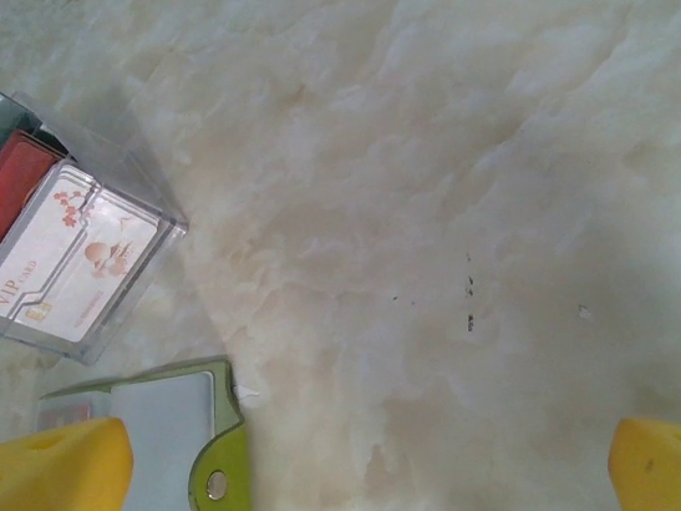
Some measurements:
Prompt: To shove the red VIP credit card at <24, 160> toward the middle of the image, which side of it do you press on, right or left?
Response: Left.

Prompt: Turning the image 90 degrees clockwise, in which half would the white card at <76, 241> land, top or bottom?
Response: Top.

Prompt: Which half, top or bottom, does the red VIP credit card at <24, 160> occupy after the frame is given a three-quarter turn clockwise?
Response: Bottom.

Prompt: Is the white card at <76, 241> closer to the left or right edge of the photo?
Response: Left.

